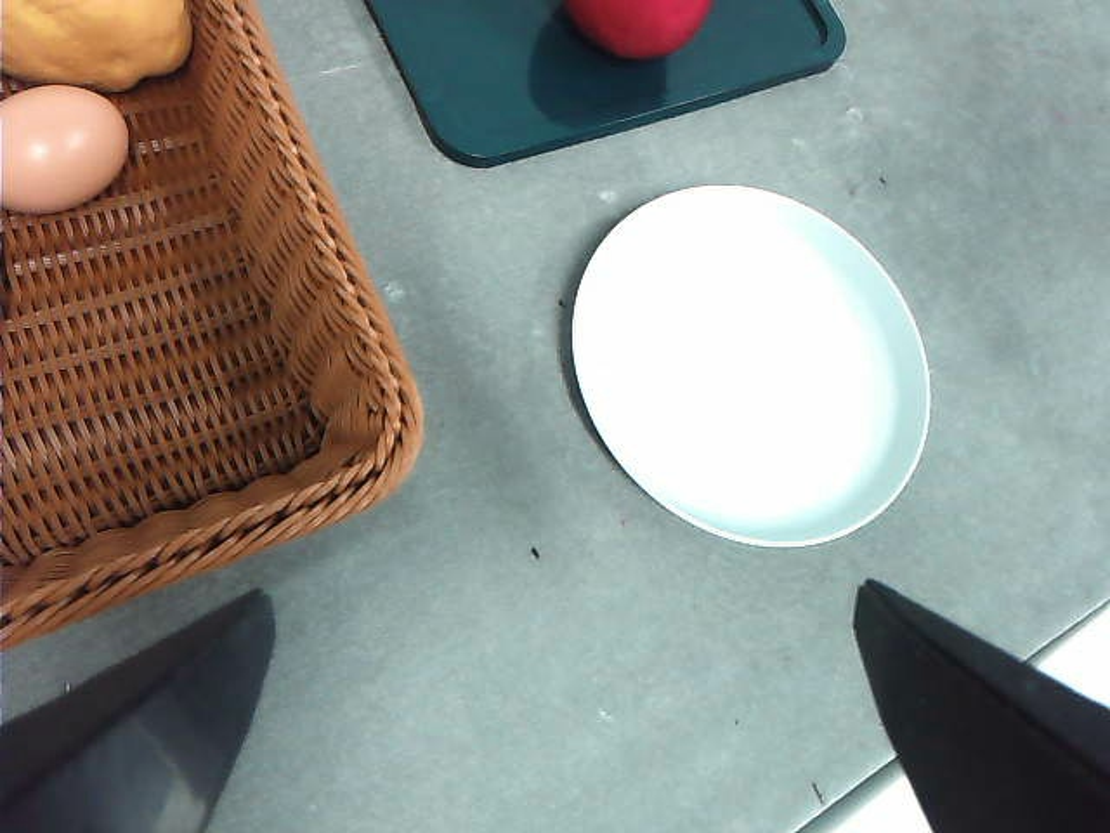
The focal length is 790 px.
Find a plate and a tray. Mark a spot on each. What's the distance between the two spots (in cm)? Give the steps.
Plate: pixel (750, 365), depth ≈ 39.5 cm
Tray: pixel (505, 78), depth ≈ 41.5 cm
Offset across the image ≈ 19.6 cm
Depth offset = 41.5 − 39.5 = 2.0 cm
Straight-line distance = √(offset across the image² + depth offset²) = √(19.6² + 2.0²) = 19.7 cm
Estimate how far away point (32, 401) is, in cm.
30.7
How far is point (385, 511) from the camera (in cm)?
33.4
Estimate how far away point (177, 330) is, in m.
0.330
